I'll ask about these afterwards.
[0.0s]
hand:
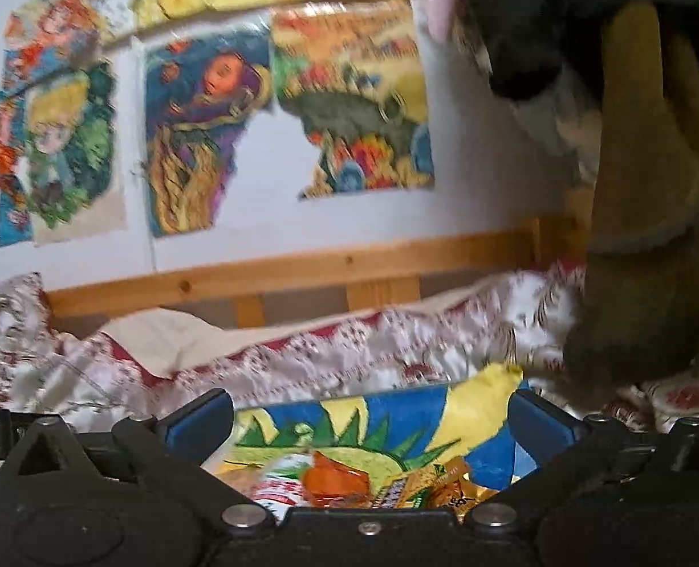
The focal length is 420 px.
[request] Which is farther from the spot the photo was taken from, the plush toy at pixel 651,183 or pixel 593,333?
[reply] pixel 593,333
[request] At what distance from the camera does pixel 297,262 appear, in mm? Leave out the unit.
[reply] 696
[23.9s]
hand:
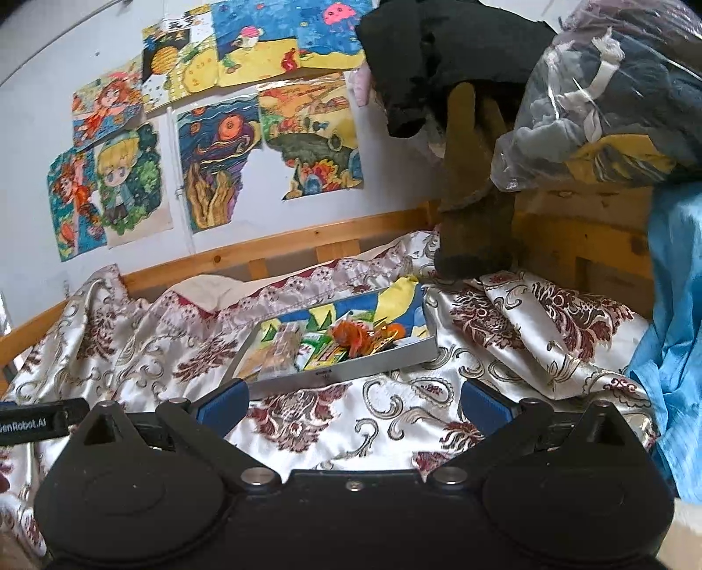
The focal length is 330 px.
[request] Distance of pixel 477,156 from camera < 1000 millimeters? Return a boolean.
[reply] true
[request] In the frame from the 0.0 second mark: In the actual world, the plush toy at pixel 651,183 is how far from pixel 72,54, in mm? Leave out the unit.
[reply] 1007
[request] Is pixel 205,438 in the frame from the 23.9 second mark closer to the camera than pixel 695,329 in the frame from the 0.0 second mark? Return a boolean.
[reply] true
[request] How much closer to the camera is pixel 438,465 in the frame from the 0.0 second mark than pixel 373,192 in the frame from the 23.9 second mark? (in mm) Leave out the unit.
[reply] 582
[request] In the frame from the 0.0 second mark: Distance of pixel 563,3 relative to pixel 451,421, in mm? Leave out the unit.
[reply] 453
